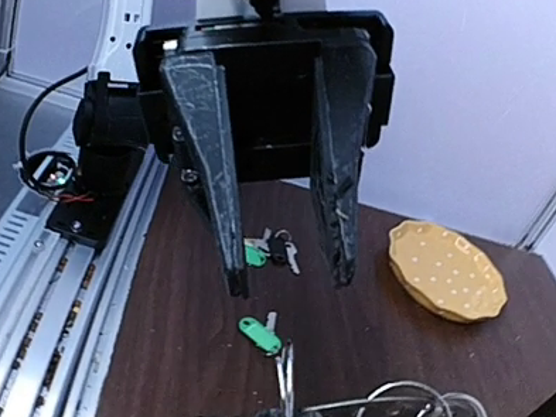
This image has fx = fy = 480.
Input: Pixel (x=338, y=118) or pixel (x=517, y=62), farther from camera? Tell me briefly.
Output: Pixel (x=517, y=62) is further away.
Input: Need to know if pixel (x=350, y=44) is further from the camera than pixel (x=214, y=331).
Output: no
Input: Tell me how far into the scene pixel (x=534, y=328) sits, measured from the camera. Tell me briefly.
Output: 63.5 centimeters or so.
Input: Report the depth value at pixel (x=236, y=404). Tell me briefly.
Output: Maybe 39.8 centimeters.
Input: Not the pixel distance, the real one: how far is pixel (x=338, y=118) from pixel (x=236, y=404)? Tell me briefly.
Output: 32.7 centimeters
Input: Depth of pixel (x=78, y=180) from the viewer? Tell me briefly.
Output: It's 52.2 centimeters away.
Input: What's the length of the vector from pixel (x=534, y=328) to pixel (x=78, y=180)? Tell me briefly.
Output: They're about 65.7 centimeters apart.
